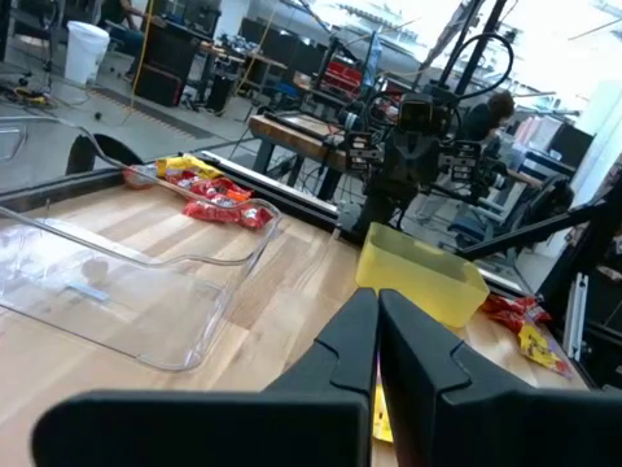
| closer one (the spot at pixel [143, 328], the spot at pixel [355, 352]) | the spot at pixel [355, 352] |
| the spot at pixel [40, 68] depth estimate | 4658 mm |
| lens-to-spot at pixel [404, 400] distance | 77 mm |
| nearer the camera, the spot at pixel [80, 308] or the spot at pixel [547, 129] | the spot at pixel [80, 308] |
